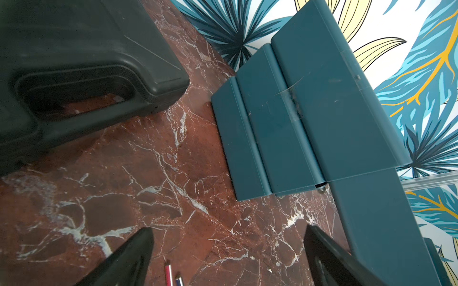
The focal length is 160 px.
Can you see if the black case located at (x=74, y=49) is left of the fingertips? Reply YES or NO. Answer: YES.
Tell me whether the jaws would still fall short of the black case located at (x=74, y=49) once pushed 40 millimeters along their axis. Reply YES or NO. Answer: YES.
In the picture from the camera on the wrist, what's the up/down difference between the black case located at (x=74, y=49) and the gripper's direction line (millimetres)? Count down as positive. Answer: -92
